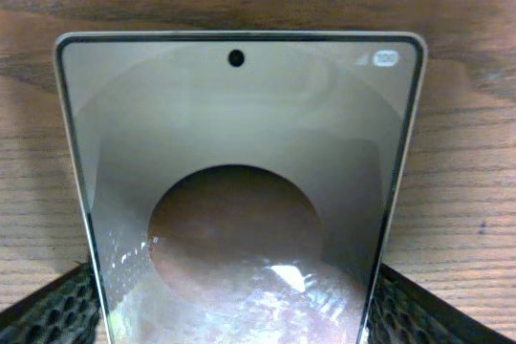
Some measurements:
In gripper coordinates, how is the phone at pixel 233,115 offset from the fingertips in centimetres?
0.3 centimeters right; 5.2 centimeters up; 0.2 centimeters forward.
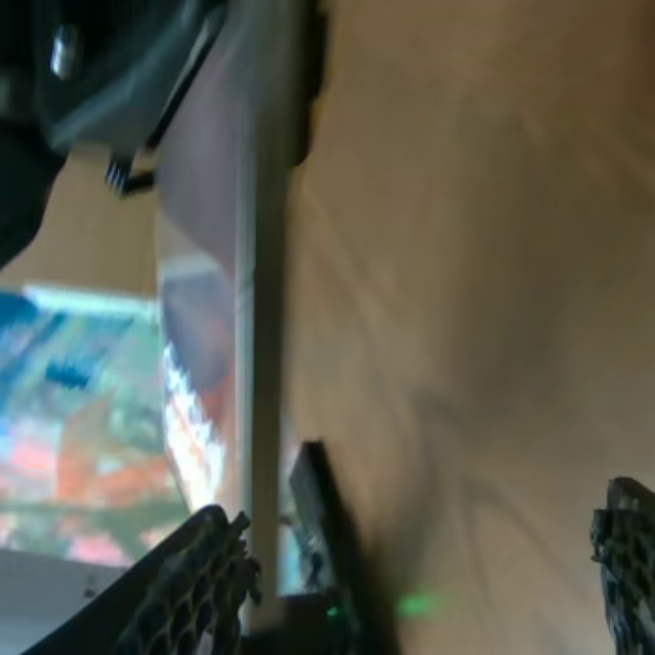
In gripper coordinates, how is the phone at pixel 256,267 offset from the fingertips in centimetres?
2.3 centimeters left; 3.7 centimeters up; 2.2 centimeters forward.
